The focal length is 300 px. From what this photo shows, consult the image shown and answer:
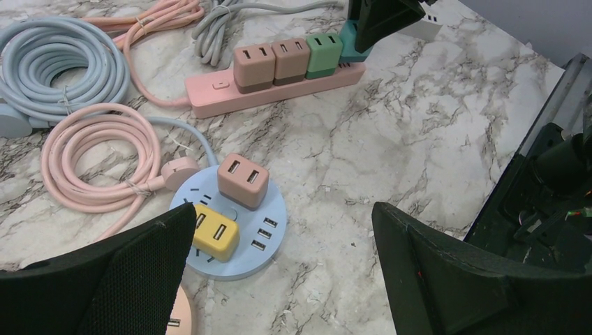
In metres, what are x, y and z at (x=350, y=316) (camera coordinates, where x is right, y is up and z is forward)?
(0.049, -0.138, 0.286)

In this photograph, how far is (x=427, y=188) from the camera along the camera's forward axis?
36.5 cm

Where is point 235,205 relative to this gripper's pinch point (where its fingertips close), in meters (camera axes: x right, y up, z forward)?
(-0.052, -0.014, 0.134)

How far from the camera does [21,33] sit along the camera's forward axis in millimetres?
295

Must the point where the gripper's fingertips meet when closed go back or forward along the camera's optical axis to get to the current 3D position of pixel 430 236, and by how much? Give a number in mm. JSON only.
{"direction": "back", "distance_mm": 51}

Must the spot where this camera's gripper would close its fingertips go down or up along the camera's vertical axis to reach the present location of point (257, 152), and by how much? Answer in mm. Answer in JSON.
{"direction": "up", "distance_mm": 40}

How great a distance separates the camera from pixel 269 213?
11.26 inches

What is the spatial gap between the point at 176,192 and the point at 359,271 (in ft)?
0.64

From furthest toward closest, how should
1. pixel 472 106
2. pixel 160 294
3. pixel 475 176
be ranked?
pixel 472 106
pixel 475 176
pixel 160 294

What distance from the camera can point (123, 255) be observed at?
86 mm

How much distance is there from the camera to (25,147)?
0.30m

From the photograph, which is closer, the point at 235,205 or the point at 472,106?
the point at 235,205

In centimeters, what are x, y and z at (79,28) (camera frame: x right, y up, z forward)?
(-22.6, 14.8, 30.9)

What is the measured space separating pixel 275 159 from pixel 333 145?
2.93 inches

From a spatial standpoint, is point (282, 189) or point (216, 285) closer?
point (216, 285)

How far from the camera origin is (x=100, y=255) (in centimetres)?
8.2

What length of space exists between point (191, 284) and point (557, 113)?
0.57 meters

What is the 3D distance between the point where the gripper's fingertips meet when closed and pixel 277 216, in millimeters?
140

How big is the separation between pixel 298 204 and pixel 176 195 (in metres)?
0.12

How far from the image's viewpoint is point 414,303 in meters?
0.10

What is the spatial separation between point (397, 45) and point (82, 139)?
446 mm

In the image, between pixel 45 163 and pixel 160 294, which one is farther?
pixel 45 163

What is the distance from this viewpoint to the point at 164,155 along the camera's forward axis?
325 mm

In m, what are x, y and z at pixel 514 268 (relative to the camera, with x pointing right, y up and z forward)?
(0.049, -0.022, 0.068)

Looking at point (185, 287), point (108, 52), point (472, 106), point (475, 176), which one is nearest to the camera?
point (185, 287)

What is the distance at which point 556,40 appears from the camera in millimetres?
549

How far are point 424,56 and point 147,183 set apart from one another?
0.44 metres
